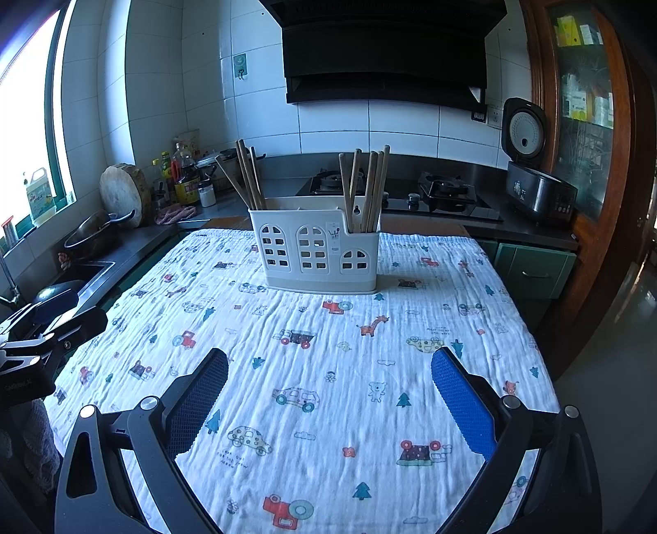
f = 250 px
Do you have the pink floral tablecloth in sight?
no
At what distance from the camera does the black gas hob appear?
Around 83.6cm.
